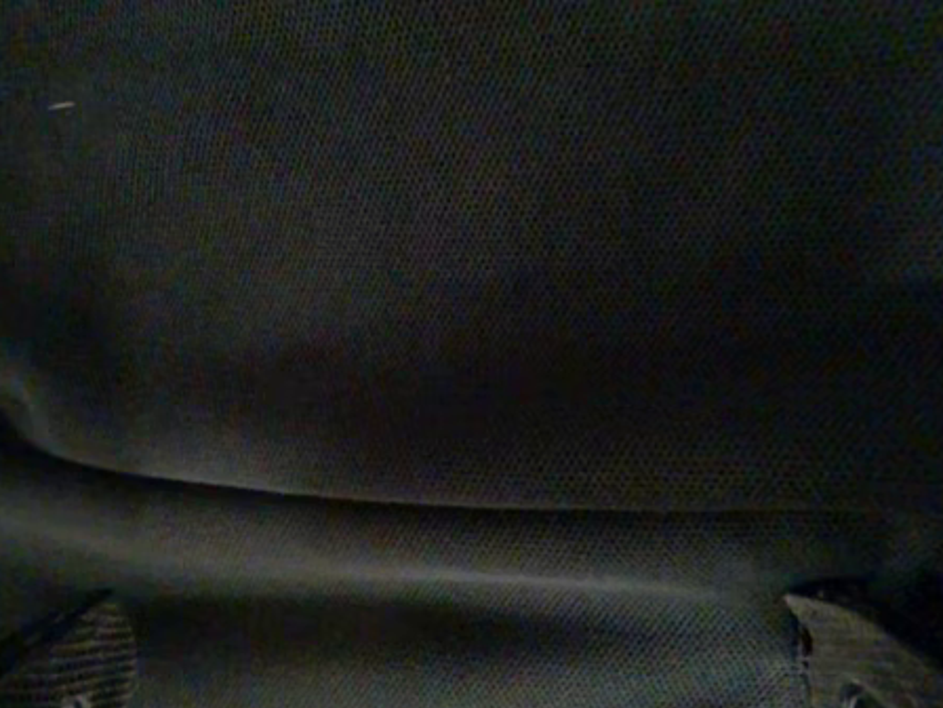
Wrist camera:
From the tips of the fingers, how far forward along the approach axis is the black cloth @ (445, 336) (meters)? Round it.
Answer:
0.02 meters
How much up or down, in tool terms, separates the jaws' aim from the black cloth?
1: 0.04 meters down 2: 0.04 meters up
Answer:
2
